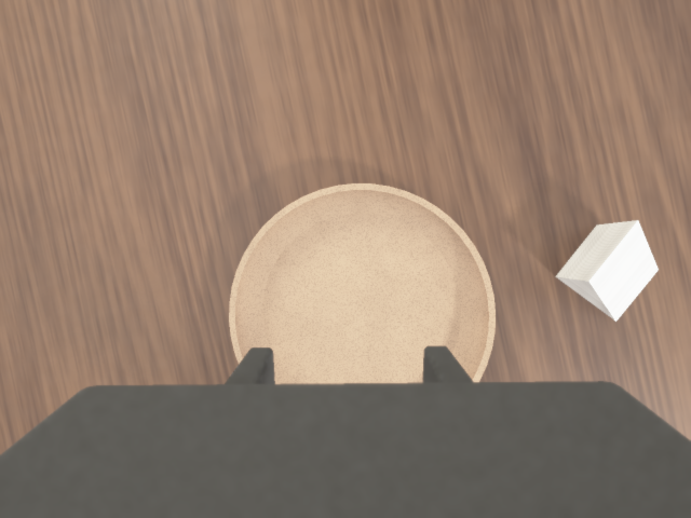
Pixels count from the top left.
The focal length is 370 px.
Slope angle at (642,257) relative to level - 38°
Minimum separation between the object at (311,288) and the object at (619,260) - 59 mm
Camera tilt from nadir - 4°
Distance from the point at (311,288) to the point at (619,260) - 229 mm
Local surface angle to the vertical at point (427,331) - 90°
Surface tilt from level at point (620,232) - 89°
